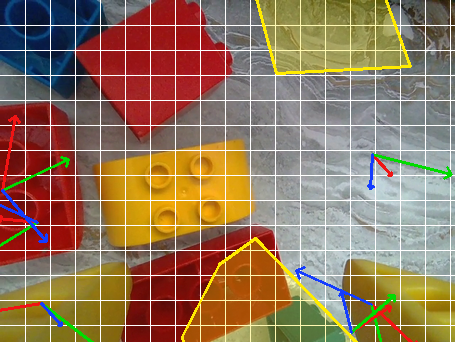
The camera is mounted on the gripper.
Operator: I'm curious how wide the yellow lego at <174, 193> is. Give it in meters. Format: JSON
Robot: {"estimate_m": 0.031}
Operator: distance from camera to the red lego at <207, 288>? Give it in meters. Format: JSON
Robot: {"estimate_m": 0.106}
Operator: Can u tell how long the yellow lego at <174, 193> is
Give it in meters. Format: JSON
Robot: {"estimate_m": 0.060}
